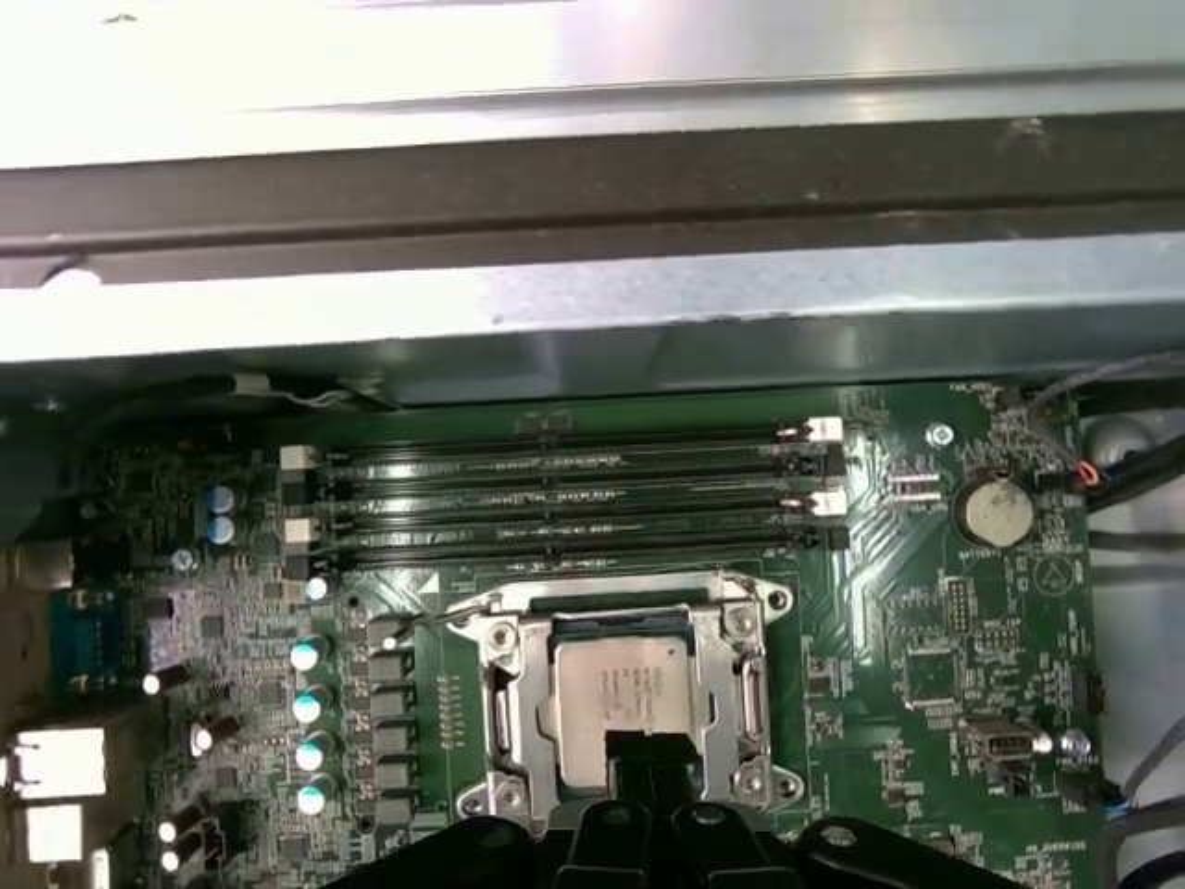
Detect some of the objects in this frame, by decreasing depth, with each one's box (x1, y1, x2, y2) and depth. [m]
- black cable: [1089, 532, 1185, 554]; 0.235 m
- black cable: [1087, 435, 1185, 513]; 0.228 m
- green motherboard: [87, 383, 1102, 889]; 0.219 m
- silver cylindrical capacitor: [143, 663, 191, 696]; 0.212 m
- metal CPU socket bracket: [446, 572, 805, 828]; 0.210 m
- silver cylindrical capacitor: [289, 635, 330, 672]; 0.209 m
- silver cylindrical capacitor: [293, 685, 331, 724]; 0.208 m
- silver cylindrical capacitor: [294, 732, 335, 772]; 0.207 m
- silver cylindrical capacitor: [296, 772, 337, 817]; 0.207 m
- silver cylindrical capacitor: [157, 804, 206, 845]; 0.207 m
- silver cylindrical capacitor: [191, 715, 241, 756]; 0.204 m
- silver cylindrical capacitor: [161, 832, 204, 872]; 0.203 m

